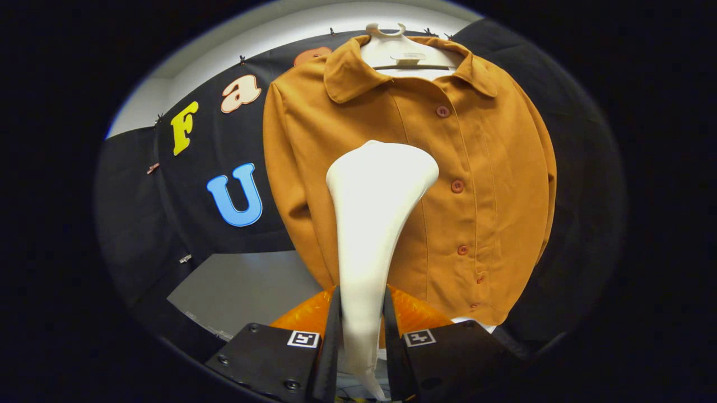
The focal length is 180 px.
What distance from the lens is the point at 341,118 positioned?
19.0 cm

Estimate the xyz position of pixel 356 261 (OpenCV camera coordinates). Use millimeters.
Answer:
(-4, 42, 122)

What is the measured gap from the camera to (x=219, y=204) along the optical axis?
748 mm

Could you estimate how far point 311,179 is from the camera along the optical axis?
212 millimetres

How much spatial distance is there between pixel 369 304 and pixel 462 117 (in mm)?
247

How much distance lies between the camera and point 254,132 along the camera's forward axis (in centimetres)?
65.4

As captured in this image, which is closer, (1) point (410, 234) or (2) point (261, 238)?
(1) point (410, 234)

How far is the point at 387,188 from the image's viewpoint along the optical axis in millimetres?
130

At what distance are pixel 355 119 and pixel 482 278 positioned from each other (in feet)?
1.049

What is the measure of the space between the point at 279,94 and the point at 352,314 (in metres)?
0.297

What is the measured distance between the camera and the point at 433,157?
193mm

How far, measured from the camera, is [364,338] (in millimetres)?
104

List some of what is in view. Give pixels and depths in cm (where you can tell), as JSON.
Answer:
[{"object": "pale hanger", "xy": [405, 56]}, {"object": "white steamer", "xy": [375, 223], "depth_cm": 12.5}, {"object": "brown jacket", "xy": [482, 184], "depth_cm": 19.8}]

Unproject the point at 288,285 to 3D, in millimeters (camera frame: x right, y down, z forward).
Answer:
(-155, 184, 333)

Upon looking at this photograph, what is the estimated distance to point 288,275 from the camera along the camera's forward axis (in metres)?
0.366

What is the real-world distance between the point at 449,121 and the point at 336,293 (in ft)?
0.769

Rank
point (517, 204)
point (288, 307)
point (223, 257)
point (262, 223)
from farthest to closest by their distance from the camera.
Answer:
point (262, 223)
point (223, 257)
point (288, 307)
point (517, 204)

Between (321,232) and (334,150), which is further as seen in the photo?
(321,232)
